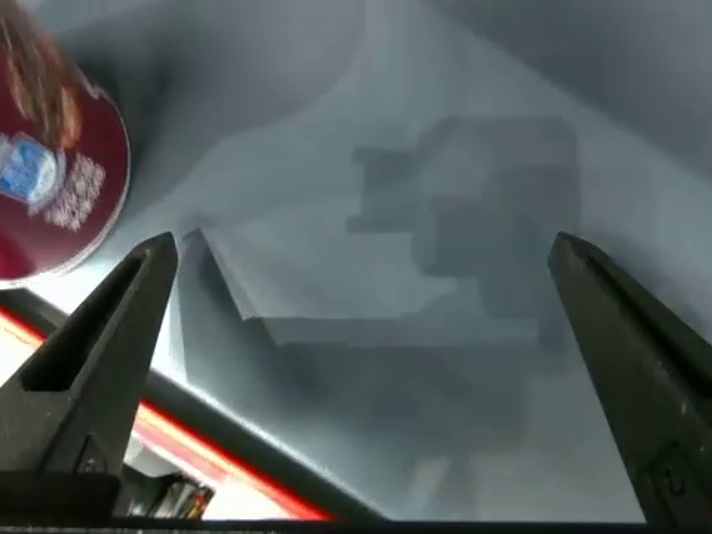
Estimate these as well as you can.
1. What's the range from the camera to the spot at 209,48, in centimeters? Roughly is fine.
15 cm from the camera.
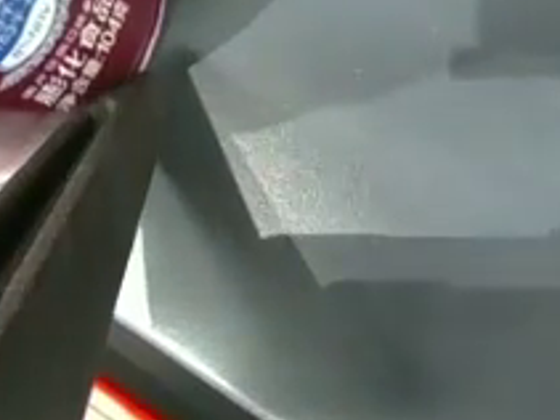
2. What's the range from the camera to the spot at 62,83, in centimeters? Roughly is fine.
12 cm from the camera.
